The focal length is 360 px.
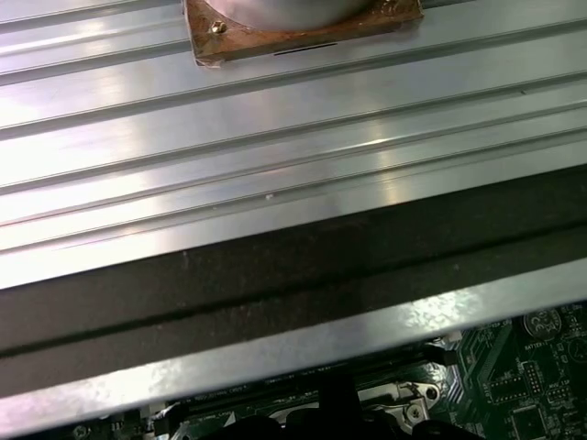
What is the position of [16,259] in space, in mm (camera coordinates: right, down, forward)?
(-167, 21, 217)

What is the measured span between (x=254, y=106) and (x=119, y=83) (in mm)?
92

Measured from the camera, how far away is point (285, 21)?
233mm

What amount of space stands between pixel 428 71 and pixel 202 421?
0.255 metres

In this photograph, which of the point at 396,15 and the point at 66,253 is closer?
the point at 66,253

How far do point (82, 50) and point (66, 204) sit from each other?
0.109 m

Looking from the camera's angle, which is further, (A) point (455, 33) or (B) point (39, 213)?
(A) point (455, 33)

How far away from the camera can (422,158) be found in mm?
233

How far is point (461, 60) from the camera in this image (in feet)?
0.814

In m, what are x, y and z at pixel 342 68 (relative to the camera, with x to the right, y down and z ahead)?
(0.033, -0.106, 0.246)

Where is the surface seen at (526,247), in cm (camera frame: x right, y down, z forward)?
(3.3, 0.3, 5.1)

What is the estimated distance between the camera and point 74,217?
0.733 feet

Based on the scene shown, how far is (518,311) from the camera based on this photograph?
0.050m

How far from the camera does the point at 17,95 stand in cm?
23.7

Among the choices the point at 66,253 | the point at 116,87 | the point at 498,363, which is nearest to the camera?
the point at 498,363

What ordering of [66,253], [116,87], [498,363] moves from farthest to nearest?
[116,87] > [66,253] > [498,363]

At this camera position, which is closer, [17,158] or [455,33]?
[17,158]

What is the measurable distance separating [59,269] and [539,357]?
27.7 centimetres

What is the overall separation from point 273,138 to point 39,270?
0.163 metres

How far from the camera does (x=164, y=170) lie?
23.0cm

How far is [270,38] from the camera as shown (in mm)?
239

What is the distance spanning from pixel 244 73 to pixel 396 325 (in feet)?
0.754

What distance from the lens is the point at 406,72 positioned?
0.246 m
